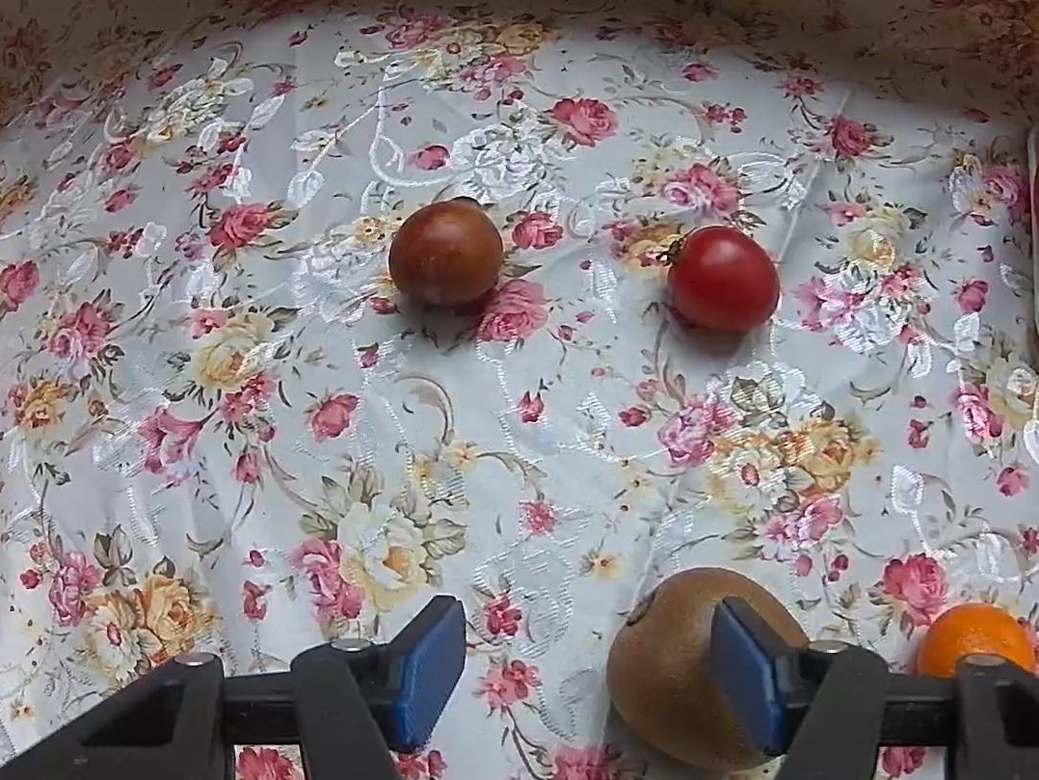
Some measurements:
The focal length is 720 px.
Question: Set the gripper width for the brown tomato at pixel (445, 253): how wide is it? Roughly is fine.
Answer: 35 mm.

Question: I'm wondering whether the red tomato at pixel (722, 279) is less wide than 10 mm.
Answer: Nope.

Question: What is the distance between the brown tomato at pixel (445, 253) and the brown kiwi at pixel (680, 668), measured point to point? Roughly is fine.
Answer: 131 mm.

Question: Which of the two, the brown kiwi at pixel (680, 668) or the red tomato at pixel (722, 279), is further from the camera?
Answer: The red tomato.

